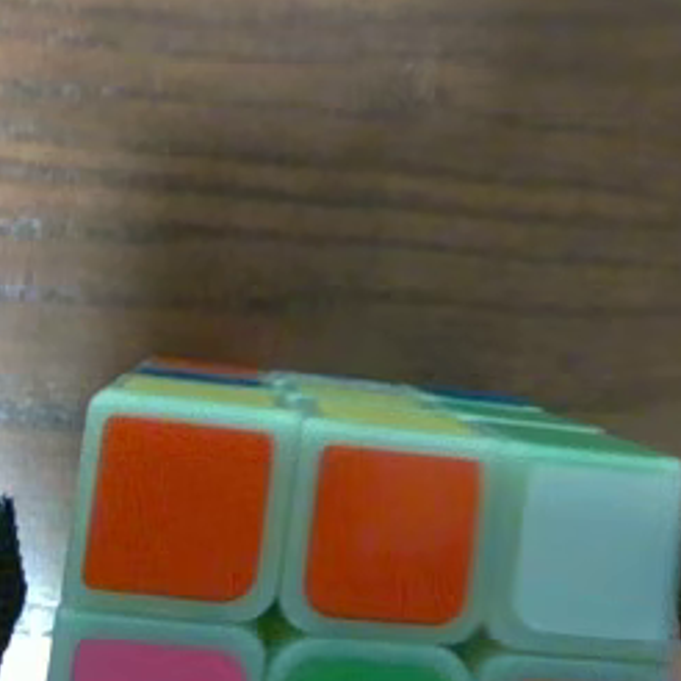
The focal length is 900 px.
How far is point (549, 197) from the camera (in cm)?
14.2
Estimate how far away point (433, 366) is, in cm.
13.8
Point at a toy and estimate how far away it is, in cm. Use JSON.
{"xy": [380, 555], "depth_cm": 7.9}
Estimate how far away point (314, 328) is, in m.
0.136
